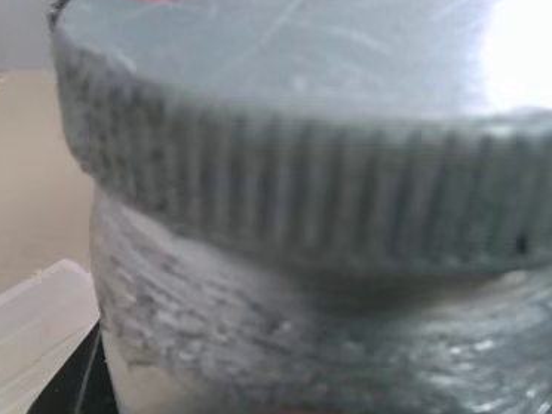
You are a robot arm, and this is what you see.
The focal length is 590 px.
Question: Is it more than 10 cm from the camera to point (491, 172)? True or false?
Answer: False

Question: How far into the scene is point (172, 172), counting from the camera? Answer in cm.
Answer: Roughly 5.1 cm

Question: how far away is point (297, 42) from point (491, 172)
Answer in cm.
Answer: Roughly 2.3 cm

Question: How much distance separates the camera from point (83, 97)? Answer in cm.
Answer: Roughly 5.5 cm

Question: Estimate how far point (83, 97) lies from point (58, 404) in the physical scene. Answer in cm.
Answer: Roughly 3.5 cm

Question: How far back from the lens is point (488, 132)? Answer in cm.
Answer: Roughly 4.6 cm

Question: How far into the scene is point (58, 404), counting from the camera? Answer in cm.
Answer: Roughly 6.4 cm

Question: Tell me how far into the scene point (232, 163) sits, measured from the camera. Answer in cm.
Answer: Roughly 4.8 cm

